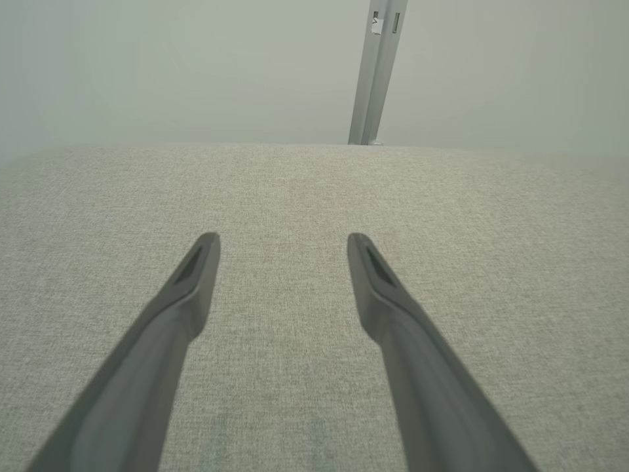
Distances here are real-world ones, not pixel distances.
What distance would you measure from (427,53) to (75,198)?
0.647 metres

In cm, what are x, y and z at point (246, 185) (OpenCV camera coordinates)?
(-6.4, -4.7, 29.8)

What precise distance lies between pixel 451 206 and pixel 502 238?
0.049 meters

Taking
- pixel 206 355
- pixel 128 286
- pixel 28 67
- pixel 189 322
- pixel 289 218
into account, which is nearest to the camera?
pixel 189 322

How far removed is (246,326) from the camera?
18.7 centimetres

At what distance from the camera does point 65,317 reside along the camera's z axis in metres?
0.174

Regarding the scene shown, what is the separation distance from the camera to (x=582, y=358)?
0.201 metres

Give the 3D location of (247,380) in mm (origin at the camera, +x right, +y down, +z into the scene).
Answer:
(-34, 75, 165)

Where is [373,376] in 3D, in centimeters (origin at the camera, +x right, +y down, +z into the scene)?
(3.1, 7.5, 17.7)

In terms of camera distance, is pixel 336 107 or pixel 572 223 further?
pixel 336 107

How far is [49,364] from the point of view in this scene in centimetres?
15.4

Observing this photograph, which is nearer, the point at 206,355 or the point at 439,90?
the point at 206,355

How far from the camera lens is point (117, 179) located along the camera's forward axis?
290mm

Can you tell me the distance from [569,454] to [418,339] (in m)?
0.155

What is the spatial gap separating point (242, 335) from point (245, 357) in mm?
13

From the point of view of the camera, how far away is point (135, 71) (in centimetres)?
55.3

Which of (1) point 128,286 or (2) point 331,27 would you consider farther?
(2) point 331,27

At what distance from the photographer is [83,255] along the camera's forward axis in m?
0.211

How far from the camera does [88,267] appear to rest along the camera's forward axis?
0.666ft

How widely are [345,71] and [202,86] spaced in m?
0.278

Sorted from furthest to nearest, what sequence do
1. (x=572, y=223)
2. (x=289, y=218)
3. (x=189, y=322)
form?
(x=572, y=223)
(x=289, y=218)
(x=189, y=322)

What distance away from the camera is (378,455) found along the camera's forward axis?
0.498 ft

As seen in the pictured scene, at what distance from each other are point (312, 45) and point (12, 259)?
1.867 ft
